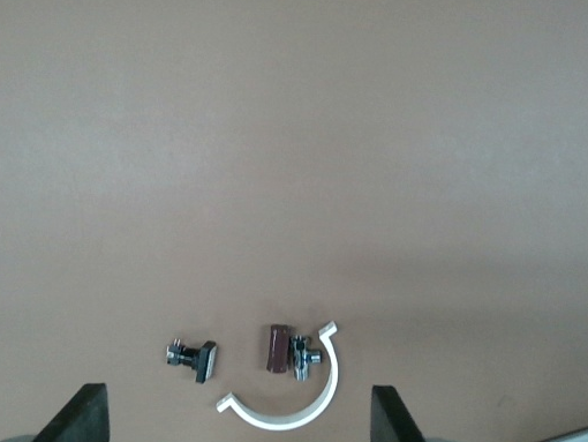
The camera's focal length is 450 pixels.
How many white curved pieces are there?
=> There is one white curved piece.
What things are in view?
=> A white curved piece, a dark reddish-brown block, a shiny metallic part, a black and silver part, and two dark gripper fingers are in view on a plain surface.
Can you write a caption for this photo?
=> A few small parts and a white curved piece lie on a plain beige-brown surface in front of a dark gripper.
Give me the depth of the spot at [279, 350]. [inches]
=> 23.3
